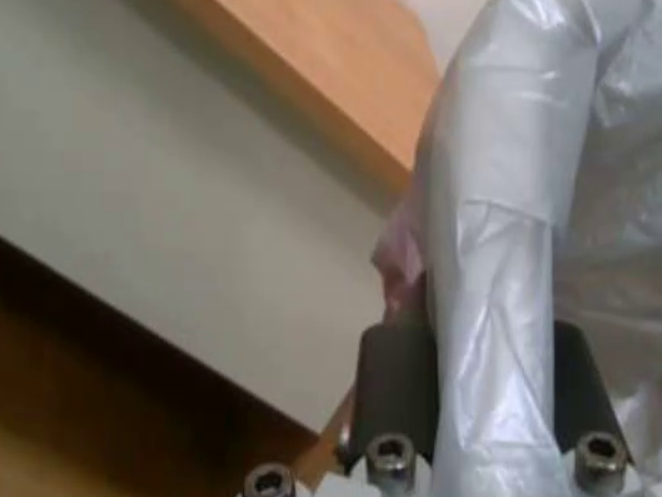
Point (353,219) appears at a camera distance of 349 mm.
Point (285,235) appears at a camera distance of 354 mm.
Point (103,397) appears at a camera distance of 613 mm.
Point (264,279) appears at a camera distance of 365 mm.
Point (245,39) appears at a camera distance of 294 mm.
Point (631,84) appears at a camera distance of 132 mm.
